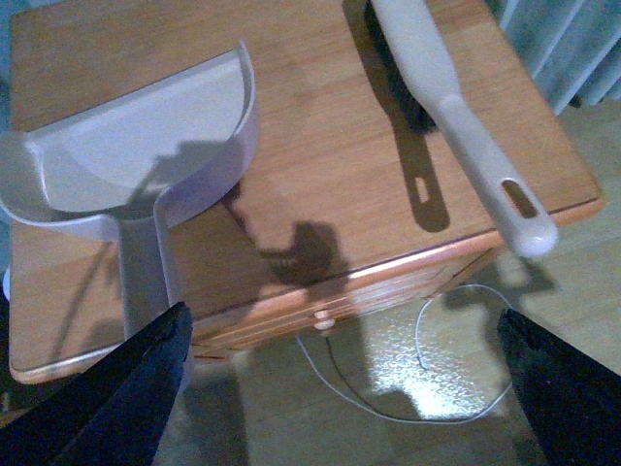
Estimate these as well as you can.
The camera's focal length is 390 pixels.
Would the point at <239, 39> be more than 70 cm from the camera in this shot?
No
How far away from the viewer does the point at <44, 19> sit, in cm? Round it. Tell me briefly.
From where the picture was taken, the point at <44, 19> is about 41 cm away.
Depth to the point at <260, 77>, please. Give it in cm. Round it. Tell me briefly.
Along the camera's viewing axis, the point at <260, 77> is 36 cm out.
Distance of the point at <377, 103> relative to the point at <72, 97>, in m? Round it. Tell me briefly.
The point at <72, 97> and the point at <377, 103> are 0.30 m apart.
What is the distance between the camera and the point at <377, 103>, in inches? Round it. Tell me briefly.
The depth of the point at <377, 103> is 13 in.
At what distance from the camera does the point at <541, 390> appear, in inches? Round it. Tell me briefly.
The estimated depth of the point at <541, 390> from the camera is 3 in.
